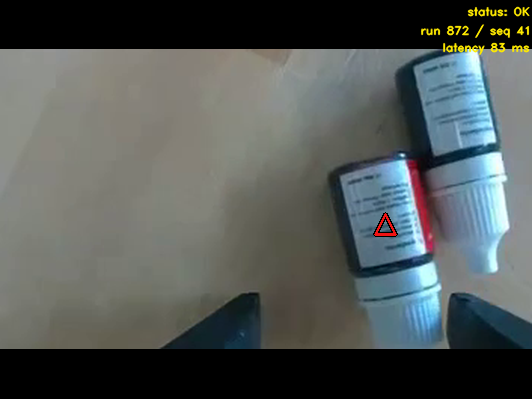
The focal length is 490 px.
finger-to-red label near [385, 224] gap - 2.4 cm.
